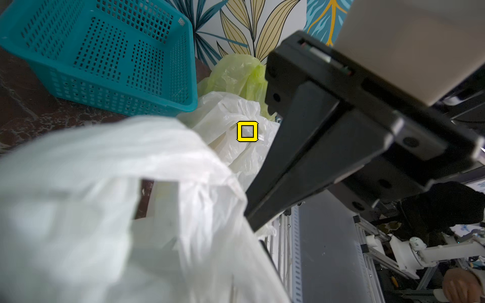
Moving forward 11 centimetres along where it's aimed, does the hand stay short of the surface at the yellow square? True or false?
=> True.
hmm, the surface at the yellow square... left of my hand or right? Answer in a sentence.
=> With the gripper as reference, the surface at the yellow square sits to the right.
